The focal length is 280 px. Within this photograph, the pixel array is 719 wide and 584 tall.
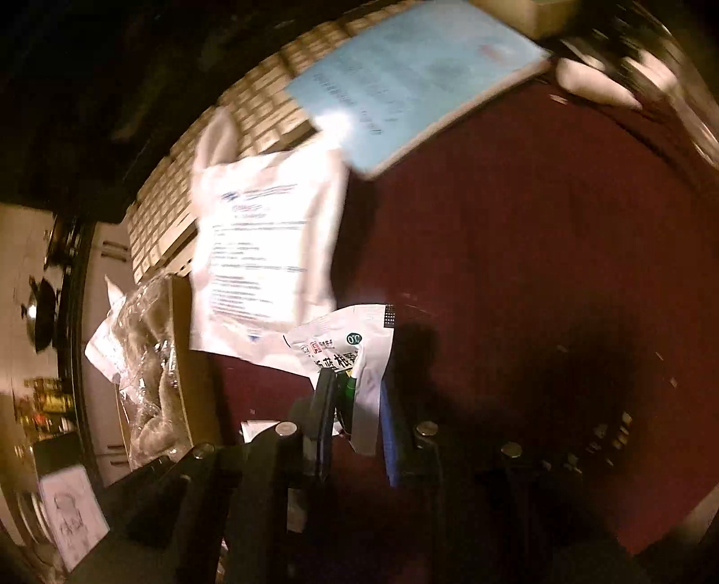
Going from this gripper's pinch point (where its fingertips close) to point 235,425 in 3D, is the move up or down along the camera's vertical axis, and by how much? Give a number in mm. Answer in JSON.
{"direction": "down", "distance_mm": 57}

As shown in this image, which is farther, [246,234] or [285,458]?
[246,234]

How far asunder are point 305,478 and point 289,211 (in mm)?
142

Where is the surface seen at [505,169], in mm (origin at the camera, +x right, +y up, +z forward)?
(85, 76, 129)

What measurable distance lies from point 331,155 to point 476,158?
8.8 centimetres

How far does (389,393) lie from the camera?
0.097m

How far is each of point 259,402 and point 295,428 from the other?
0.377ft

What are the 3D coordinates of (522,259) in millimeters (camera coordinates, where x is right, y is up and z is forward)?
(86, 22, 124)

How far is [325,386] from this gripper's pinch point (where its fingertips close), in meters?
0.030

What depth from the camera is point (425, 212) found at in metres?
0.145

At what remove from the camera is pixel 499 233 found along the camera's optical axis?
12.9 cm

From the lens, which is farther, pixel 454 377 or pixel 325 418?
pixel 454 377

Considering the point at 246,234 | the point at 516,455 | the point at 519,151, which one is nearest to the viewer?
the point at 516,455

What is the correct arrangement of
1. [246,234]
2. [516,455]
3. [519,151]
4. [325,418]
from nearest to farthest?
[516,455], [325,418], [519,151], [246,234]

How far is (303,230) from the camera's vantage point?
0.156 metres

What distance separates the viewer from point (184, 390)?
167 millimetres

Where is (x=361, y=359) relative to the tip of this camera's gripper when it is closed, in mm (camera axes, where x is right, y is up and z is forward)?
(1, 12, -14)

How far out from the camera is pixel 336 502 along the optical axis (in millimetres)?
149

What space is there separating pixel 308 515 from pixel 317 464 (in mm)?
141

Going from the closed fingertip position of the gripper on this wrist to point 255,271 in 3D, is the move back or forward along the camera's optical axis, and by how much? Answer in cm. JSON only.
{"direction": "forward", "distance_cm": 3.4}

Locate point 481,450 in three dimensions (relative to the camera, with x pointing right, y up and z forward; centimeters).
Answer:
(3.7, -4.3, 6.6)

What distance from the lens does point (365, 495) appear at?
0.143 m

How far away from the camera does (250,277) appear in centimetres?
16.5

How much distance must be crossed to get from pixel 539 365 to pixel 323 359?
11.0cm

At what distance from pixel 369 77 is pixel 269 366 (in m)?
0.206

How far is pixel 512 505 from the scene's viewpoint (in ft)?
0.142

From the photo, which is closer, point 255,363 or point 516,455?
point 516,455
